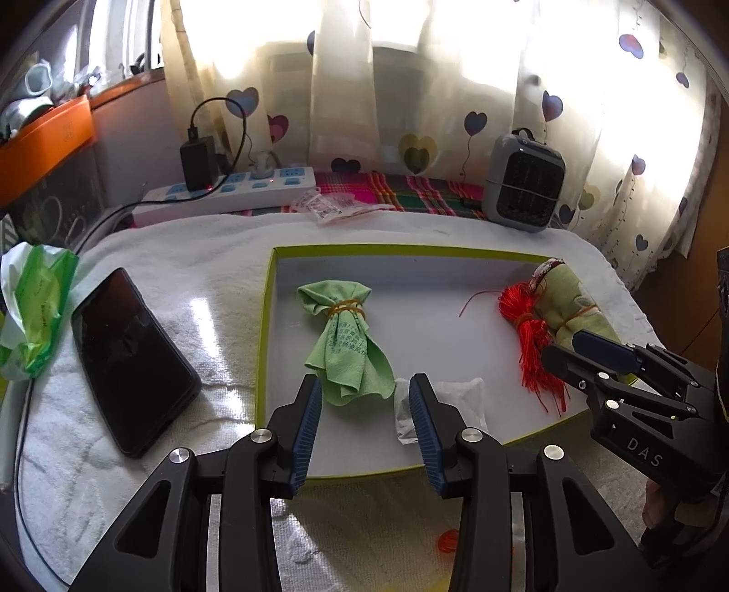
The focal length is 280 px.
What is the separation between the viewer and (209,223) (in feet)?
0.856

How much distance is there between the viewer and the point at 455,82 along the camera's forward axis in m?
0.294

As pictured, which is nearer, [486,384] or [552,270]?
[486,384]

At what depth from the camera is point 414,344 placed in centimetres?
18.4

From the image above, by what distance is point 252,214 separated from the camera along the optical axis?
0.304m

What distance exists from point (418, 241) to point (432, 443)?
233 mm

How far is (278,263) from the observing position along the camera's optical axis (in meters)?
0.191

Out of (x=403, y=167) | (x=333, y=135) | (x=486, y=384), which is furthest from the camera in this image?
(x=403, y=167)

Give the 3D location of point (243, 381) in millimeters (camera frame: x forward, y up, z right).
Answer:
(155, -44, -73)

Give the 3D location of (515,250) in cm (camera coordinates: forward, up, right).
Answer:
(30.5, 7.3, 18.7)

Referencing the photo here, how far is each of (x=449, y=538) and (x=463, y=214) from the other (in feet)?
1.228

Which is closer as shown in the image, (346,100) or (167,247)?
(167,247)

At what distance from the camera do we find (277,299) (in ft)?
0.631

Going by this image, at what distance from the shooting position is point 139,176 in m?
0.315

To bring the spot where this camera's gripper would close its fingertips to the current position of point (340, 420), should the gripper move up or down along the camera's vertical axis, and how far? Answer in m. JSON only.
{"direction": "down", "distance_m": 0.026}

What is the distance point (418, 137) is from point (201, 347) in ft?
1.371

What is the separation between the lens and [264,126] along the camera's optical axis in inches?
12.43

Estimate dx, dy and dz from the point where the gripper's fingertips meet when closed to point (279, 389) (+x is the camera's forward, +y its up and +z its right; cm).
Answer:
(2.0, -1.1, -4.8)

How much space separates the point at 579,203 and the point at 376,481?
67.7 cm

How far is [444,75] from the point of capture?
0.954 feet

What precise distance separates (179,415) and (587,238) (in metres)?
0.844

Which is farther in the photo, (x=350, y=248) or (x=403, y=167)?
(x=403, y=167)

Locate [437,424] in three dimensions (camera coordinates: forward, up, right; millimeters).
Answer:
(83, -37, 24)

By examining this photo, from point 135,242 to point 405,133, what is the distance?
40.4 cm

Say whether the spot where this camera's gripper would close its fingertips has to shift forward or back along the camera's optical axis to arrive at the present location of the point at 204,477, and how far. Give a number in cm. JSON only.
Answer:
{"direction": "back", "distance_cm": 7.1}

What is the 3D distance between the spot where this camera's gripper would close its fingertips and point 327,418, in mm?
34

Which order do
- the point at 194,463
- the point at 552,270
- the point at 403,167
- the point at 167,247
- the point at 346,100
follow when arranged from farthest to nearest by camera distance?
the point at 403,167, the point at 346,100, the point at 167,247, the point at 552,270, the point at 194,463
